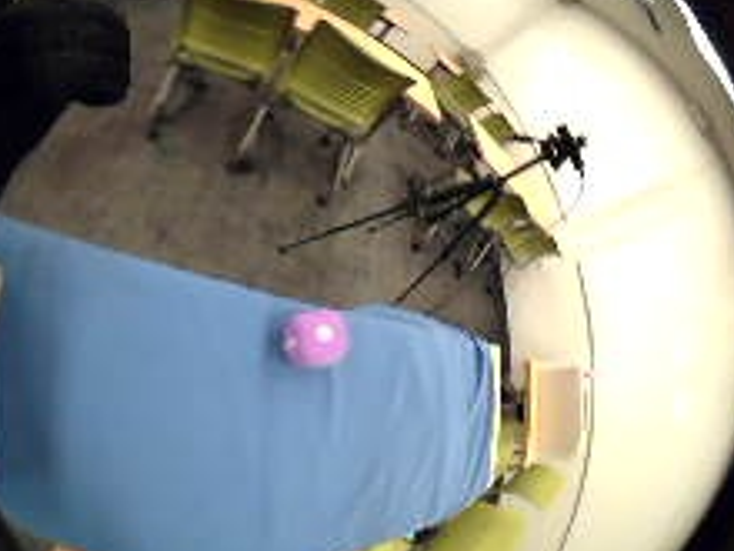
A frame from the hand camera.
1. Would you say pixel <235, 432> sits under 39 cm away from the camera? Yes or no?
yes
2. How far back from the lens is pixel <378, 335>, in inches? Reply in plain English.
Measured from the camera, pixel <378, 335> is 19.0 in away.
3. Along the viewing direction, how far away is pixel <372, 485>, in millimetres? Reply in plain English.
Looking through the camera, pixel <372, 485> is about 368 mm away.
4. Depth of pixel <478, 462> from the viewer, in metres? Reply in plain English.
Relative to the camera, pixel <478, 462> sits at a depth of 0.573 m.
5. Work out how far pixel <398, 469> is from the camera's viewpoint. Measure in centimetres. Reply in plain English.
The camera is separated from pixel <398, 469> by 41.5 cm.
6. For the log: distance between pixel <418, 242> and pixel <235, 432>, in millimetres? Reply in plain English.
The distance separating pixel <418, 242> and pixel <235, 432> is roughly 1902 mm.
